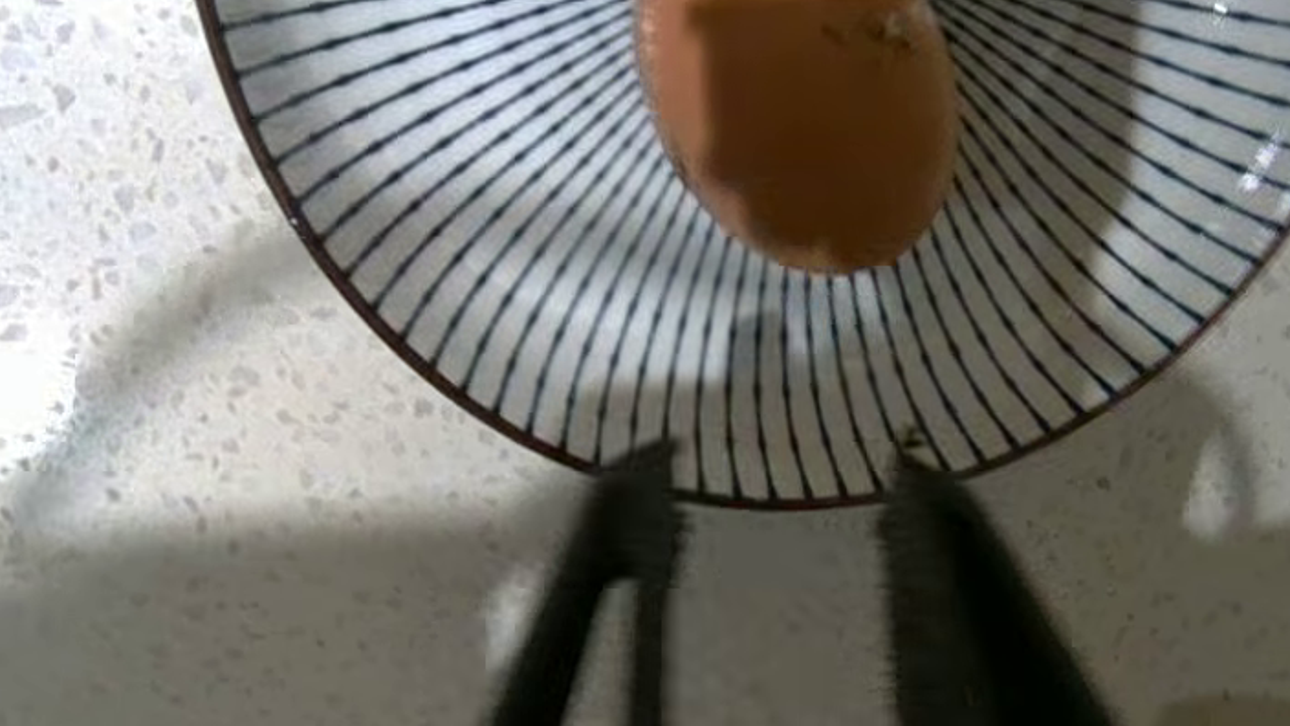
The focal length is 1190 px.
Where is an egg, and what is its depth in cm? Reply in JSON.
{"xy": [796, 103], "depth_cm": 15.9}
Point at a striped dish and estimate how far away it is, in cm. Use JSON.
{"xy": [369, 253], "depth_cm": 18.3}
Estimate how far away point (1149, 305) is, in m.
0.21
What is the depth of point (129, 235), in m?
0.20
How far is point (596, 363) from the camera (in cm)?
20.4
